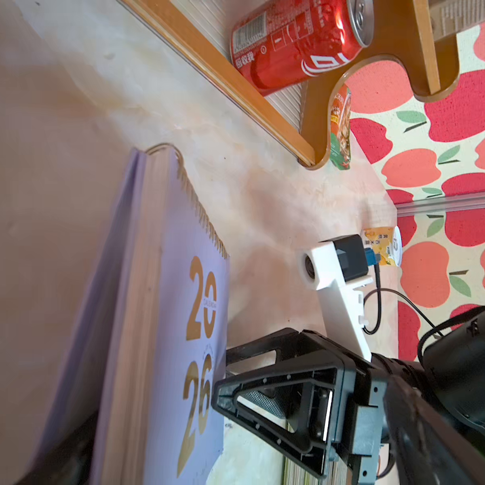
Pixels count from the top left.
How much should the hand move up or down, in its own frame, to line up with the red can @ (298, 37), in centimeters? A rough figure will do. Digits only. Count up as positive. +12
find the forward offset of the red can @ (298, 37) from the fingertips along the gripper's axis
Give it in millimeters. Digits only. 188
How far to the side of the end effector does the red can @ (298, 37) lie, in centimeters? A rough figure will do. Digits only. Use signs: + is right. +3
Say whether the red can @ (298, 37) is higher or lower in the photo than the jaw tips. higher
